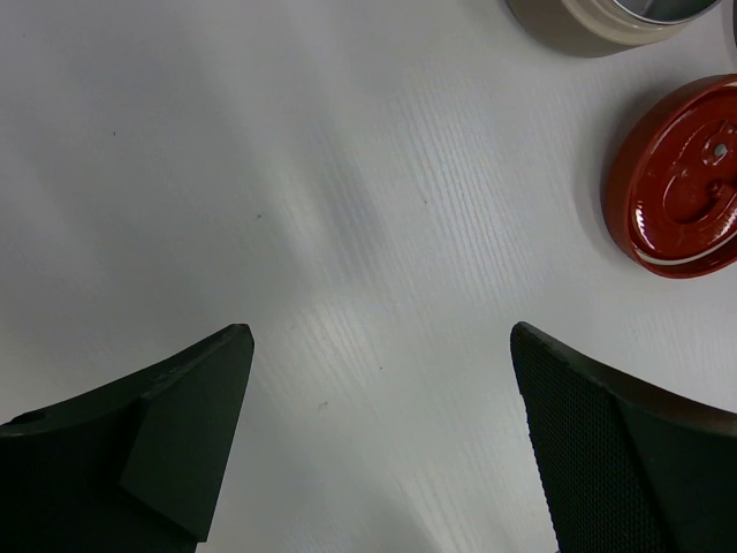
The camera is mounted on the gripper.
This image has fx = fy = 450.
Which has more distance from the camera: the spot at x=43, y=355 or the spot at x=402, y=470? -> the spot at x=402, y=470
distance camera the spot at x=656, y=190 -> 259 mm
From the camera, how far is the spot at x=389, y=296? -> 245 mm
